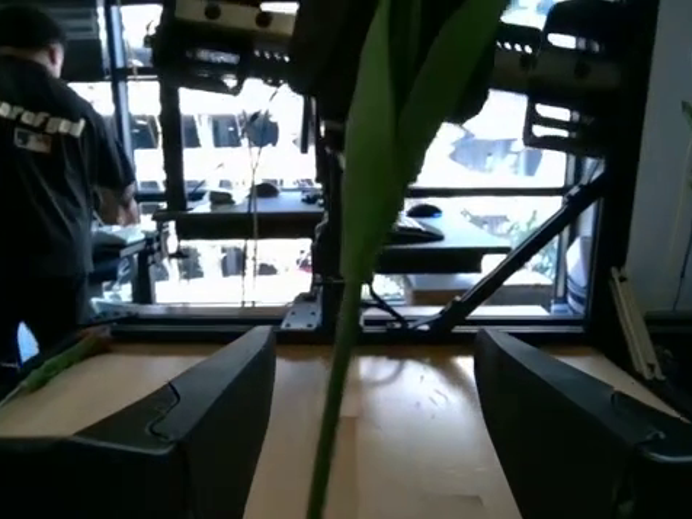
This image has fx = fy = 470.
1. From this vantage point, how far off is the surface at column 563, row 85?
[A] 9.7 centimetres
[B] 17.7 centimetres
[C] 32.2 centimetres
B
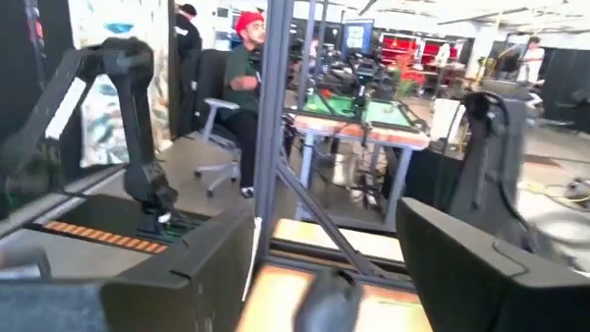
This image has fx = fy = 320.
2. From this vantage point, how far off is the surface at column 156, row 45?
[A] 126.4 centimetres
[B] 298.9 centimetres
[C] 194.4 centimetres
B
